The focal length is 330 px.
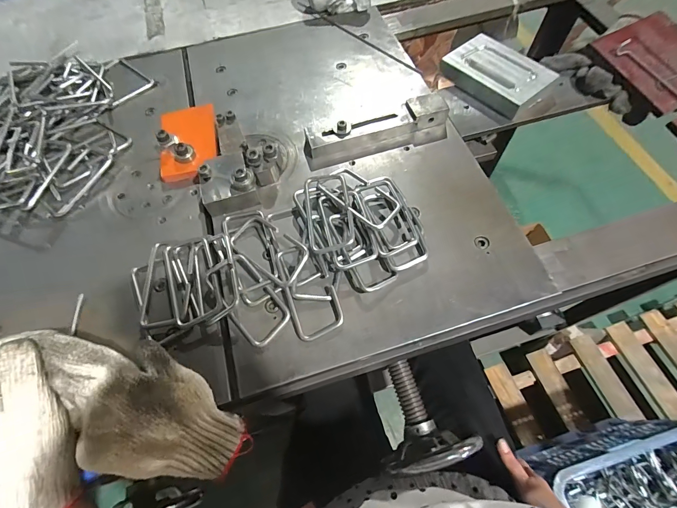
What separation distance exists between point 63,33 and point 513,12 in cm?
86.1

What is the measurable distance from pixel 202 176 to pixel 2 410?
0.928 ft

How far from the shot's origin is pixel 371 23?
60.7 centimetres

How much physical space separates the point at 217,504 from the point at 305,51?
1.26 m

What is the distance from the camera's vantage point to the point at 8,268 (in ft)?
1.33

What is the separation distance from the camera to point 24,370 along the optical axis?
0.25m

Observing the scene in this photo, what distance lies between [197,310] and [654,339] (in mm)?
1415

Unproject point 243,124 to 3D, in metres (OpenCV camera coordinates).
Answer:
(-0.143, -0.194, 0.499)

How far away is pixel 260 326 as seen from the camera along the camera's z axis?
1.171ft

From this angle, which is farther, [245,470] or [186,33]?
[245,470]

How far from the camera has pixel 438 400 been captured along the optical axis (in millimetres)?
556

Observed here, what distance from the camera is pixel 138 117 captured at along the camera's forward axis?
0.51 meters

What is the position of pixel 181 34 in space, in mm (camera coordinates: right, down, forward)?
(-291, -405, 614)

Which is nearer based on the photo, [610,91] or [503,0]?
[610,91]

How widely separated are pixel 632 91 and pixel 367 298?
1.638 ft

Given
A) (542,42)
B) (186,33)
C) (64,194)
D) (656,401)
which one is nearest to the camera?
(64,194)

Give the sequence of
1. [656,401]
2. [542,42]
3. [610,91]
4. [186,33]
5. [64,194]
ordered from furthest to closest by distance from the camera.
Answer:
[656,401] → [542,42] → [186,33] → [610,91] → [64,194]

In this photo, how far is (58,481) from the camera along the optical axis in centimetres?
27.5

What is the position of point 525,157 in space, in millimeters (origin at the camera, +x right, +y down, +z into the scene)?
(779, -401, 1389)

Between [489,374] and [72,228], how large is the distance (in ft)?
3.58

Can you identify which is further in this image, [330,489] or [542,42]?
[542,42]

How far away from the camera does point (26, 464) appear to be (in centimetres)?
25.5

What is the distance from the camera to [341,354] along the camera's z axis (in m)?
0.34
